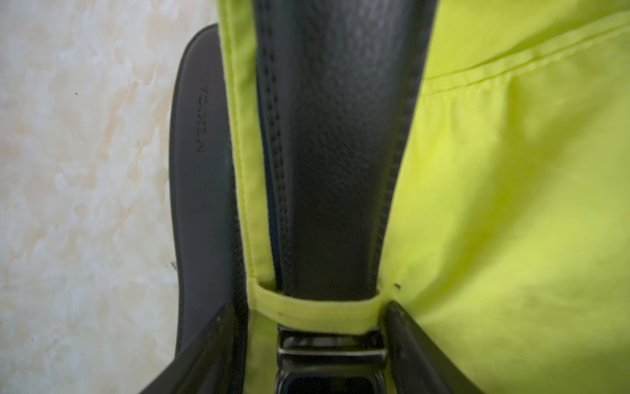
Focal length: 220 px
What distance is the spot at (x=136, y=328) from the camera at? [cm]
~15.0cm
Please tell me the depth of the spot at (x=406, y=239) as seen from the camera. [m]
~0.101m
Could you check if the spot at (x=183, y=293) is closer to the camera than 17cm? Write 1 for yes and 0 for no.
1
